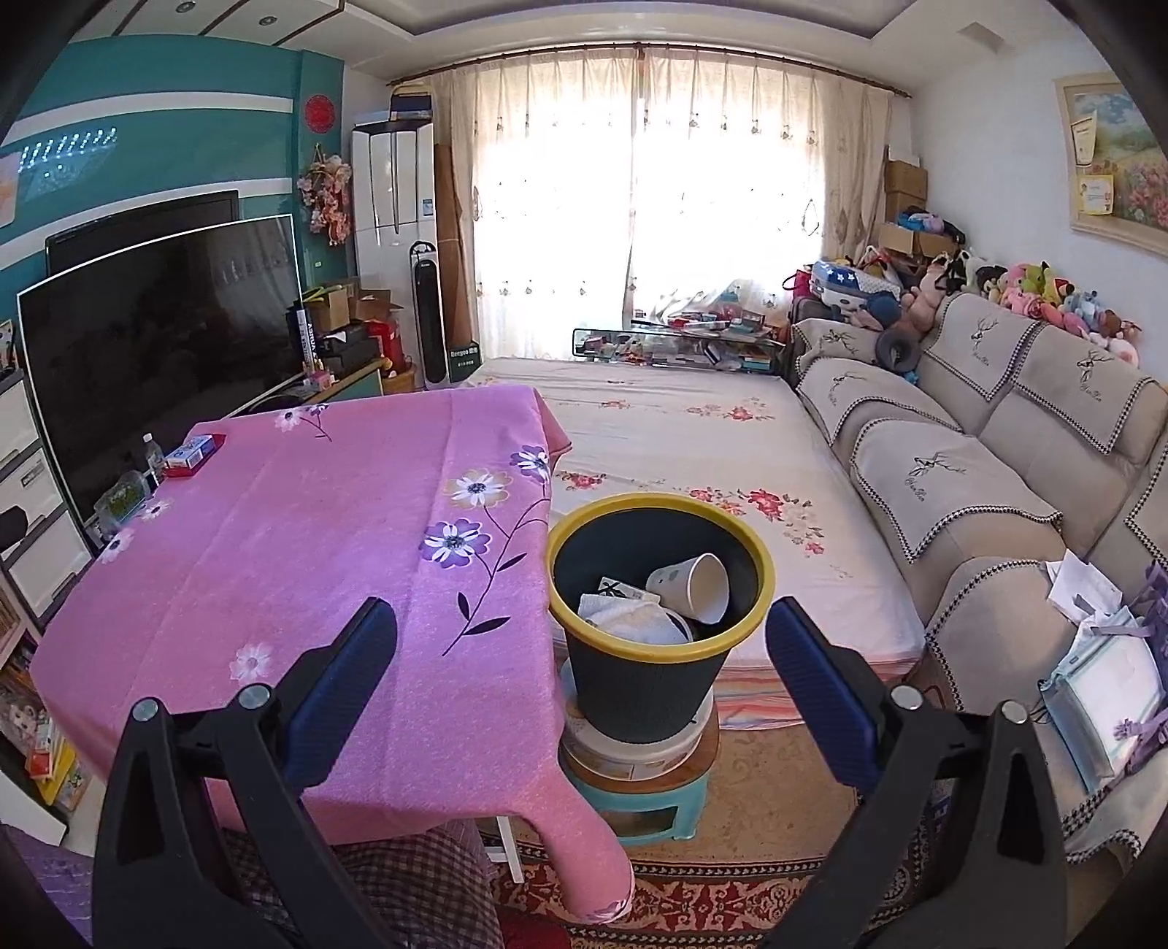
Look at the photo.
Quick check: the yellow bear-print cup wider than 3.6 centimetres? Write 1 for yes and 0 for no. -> yellow bear-print cup not found
